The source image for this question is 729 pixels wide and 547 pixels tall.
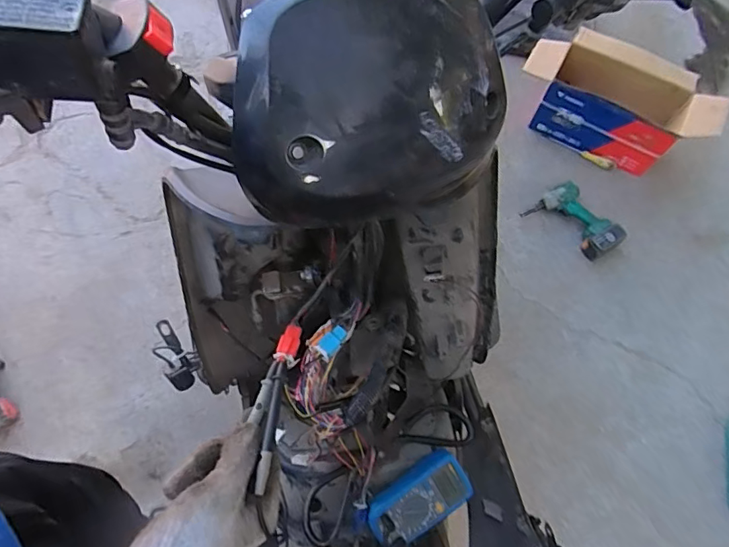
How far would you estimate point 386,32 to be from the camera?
0.31 meters

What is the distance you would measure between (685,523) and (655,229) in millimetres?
783

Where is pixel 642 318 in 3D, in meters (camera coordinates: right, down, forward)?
(0.745, 0.121, 1.319)

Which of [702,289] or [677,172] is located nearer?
[702,289]

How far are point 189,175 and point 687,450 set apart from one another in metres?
1.30

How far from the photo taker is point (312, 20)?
29.4 centimetres

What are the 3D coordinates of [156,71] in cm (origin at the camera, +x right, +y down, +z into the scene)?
(-13.3, -12.9, 32.0)

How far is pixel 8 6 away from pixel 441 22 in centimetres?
23.8

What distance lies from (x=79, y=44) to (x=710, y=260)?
1594mm

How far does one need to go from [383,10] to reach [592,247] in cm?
126.2

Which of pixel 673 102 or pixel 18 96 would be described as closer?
pixel 18 96

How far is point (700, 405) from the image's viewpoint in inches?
48.56

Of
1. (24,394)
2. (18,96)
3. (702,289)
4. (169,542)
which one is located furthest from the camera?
(702,289)

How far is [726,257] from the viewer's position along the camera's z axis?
1.39 metres

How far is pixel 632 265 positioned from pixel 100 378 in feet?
4.76

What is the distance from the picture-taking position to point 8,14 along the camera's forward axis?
0.23 m

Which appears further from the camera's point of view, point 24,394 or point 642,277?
point 642,277

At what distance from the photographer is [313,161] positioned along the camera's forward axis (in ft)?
1.06

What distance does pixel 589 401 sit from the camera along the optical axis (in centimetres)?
124.0

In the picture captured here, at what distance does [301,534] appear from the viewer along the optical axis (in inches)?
25.51

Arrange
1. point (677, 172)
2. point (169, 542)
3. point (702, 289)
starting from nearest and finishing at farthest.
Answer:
point (169, 542), point (702, 289), point (677, 172)

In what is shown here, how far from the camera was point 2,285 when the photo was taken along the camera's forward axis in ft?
4.33

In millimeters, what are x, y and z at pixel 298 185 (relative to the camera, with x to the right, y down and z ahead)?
(-43, -58, 325)
